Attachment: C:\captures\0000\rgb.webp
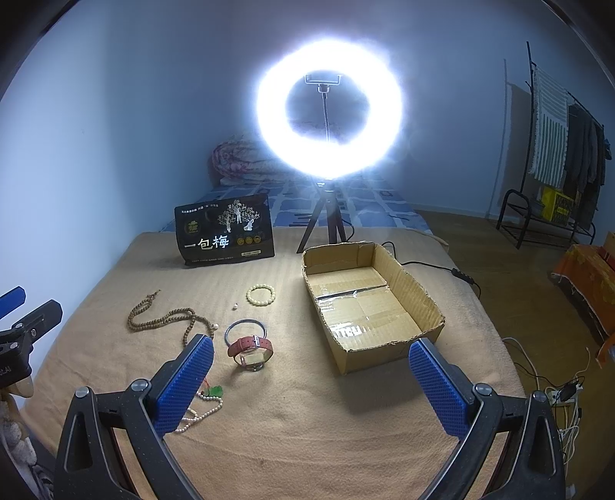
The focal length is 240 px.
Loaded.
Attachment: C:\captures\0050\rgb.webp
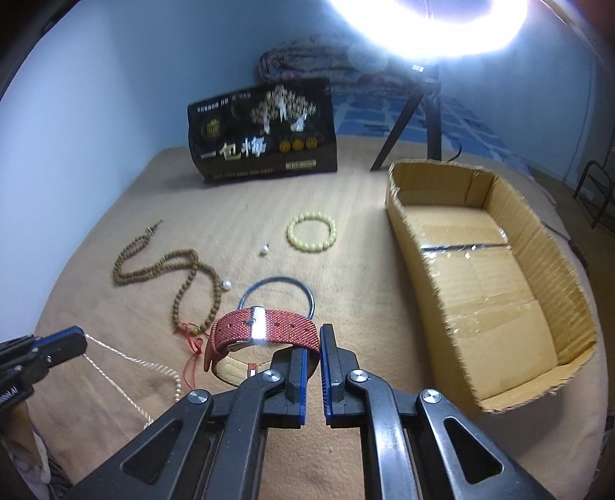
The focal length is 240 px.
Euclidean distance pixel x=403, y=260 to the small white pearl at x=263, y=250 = 150 millimetres.
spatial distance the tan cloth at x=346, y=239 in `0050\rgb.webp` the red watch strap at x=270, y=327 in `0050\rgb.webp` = 183 millimetres.
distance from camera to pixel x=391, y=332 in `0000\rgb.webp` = 362 millimetres.
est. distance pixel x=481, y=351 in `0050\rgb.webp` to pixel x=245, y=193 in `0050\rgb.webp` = 362 millimetres.
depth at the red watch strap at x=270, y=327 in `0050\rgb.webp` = 96 millimetres.
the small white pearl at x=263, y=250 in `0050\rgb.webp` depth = 257 millimetres.
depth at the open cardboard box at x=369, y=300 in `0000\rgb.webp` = 436 millimetres.
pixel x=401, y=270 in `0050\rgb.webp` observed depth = 225 millimetres.
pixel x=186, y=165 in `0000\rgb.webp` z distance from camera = 938 millimetres.
